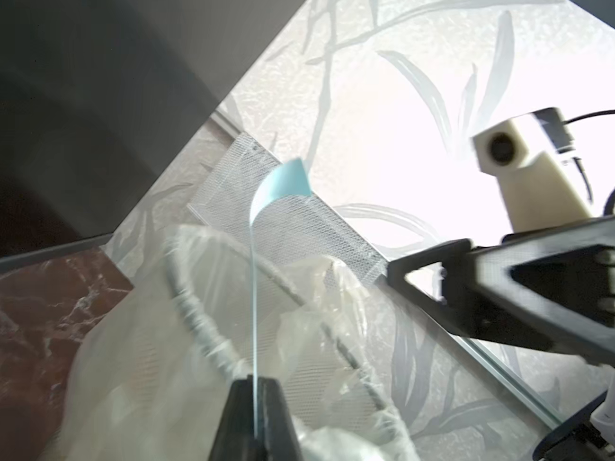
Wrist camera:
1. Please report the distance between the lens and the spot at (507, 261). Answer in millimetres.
Close to 173 millimetres.
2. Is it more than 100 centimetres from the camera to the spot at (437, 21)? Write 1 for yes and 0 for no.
0
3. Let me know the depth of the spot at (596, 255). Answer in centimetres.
That's 18.4 centimetres.
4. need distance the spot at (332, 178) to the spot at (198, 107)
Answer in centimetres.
My estimate is 40.4 centimetres.
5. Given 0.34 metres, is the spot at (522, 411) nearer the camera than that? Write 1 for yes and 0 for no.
0
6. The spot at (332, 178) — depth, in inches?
I'd say 27.1 inches.
